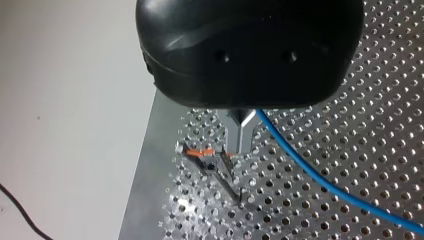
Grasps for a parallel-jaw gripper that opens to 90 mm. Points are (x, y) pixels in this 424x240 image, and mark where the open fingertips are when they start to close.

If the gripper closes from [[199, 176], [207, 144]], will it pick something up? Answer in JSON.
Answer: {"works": true}

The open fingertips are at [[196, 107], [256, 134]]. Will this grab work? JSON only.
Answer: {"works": false, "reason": "misses"}

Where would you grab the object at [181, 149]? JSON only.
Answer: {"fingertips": [[177, 172], [221, 140]]}

